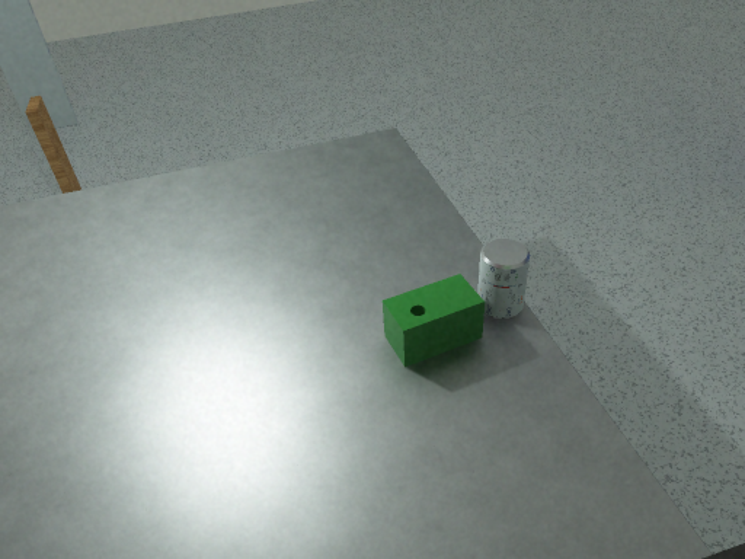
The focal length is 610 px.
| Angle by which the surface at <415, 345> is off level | 90° |
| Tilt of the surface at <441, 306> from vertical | 90° |
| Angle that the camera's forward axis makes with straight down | 50° |
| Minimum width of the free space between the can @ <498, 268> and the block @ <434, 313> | 2.8 centimetres |
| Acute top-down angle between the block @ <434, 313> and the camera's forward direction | 70° |
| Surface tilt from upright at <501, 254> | 90° |
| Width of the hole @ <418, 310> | 2.3 centimetres |
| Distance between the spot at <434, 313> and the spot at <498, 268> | 11.9 centimetres |
